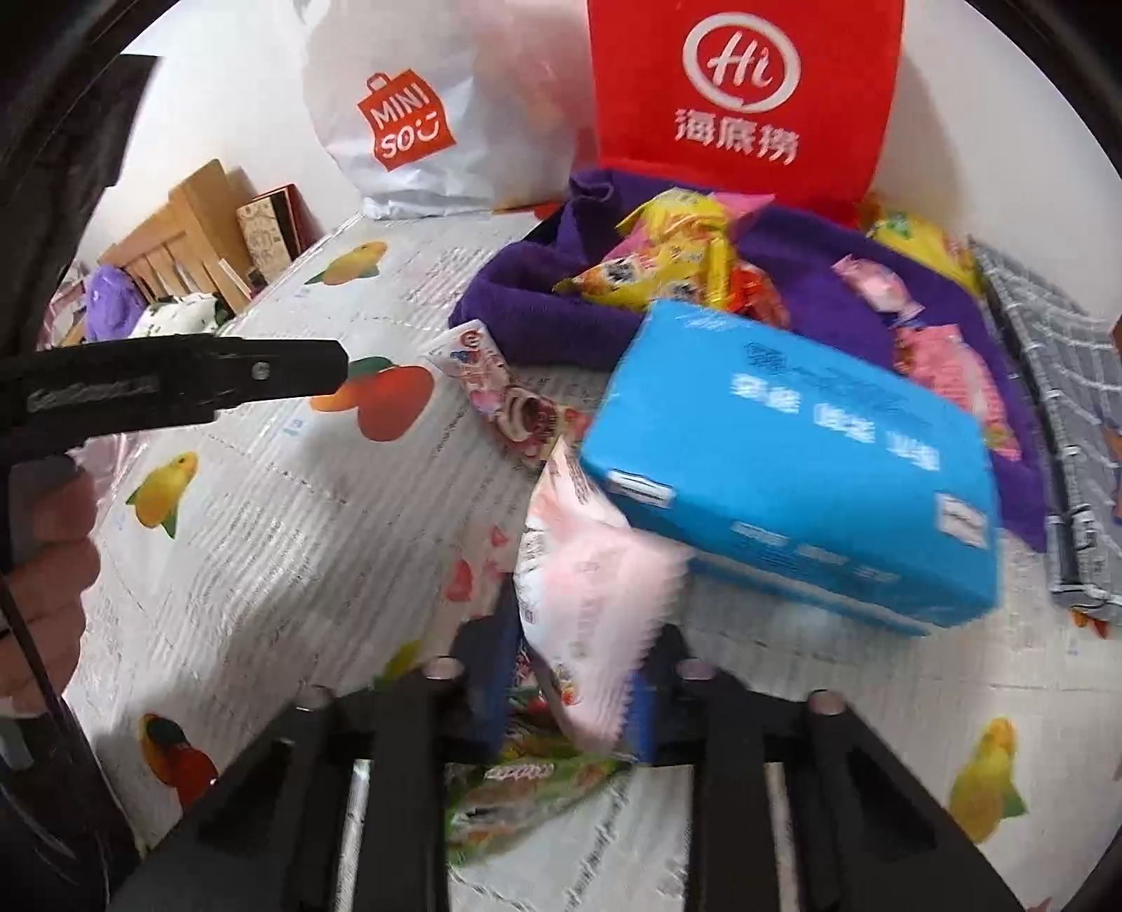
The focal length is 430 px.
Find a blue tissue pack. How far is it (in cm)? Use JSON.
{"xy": [793, 471], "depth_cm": 11.0}
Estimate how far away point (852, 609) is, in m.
0.128
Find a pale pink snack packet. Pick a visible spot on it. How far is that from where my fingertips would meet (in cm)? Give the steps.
Where the fingertips would meet: at (573, 596), depth ≈ 12.9 cm
Pale pink snack packet: at (590, 583), depth ≈ 8.9 cm
Forward = object depth - fingertip depth = 8.9 - 12.9 = -4.0 cm
Right of the fingertips ≈ 0.3 cm
Down from the fingertips ≈ -1.4 cm
Straight-line distance = √(forward² + right² + down²) = √((-4.0)² + 0.3² + (-1.4)²) = 4.2 cm
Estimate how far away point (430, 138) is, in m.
0.265
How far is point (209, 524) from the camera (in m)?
0.178
